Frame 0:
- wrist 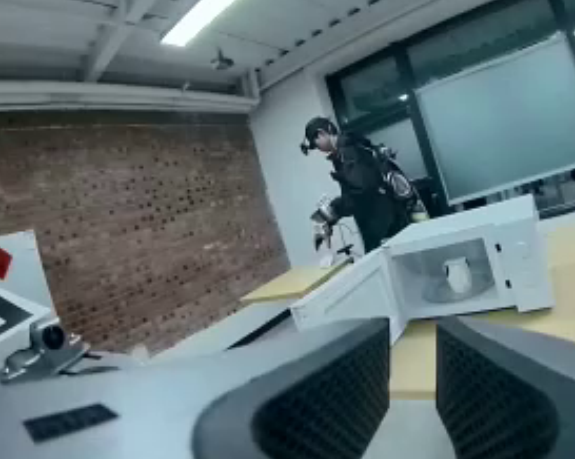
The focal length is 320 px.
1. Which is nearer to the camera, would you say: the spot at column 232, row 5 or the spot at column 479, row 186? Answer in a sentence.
Looking at the spot at column 232, row 5 and the spot at column 479, row 186, the camera sits closer to the spot at column 232, row 5.
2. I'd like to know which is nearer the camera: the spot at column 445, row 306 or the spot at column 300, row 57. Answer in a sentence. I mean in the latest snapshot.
In the depth comparison of the spot at column 445, row 306 and the spot at column 300, row 57, the closer one is the spot at column 445, row 306.
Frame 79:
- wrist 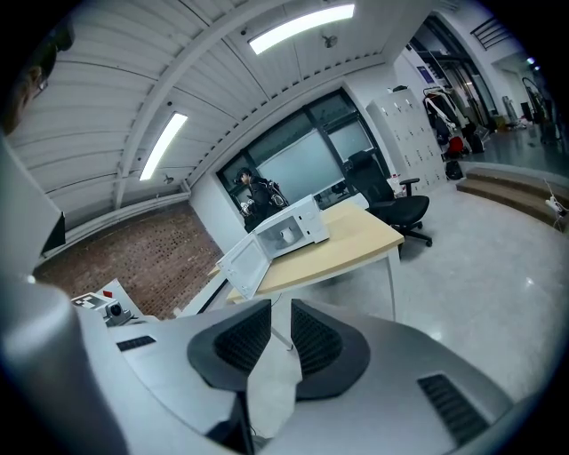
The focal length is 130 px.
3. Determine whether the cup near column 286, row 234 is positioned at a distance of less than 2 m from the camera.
yes
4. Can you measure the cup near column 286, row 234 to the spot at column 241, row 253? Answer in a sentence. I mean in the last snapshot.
From the cup near column 286, row 234 to the spot at column 241, row 253 it is 0.35 m.
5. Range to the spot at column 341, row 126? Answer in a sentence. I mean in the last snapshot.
The spot at column 341, row 126 is at a depth of 2.38 m.
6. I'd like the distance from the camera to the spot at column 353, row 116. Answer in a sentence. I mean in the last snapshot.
From the look of it, the spot at column 353, row 116 is 2.21 m from the camera.
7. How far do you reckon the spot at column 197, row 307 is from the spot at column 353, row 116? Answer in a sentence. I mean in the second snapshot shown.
The distance from the spot at column 197, row 307 to the spot at column 353, row 116 is 5.48 m.
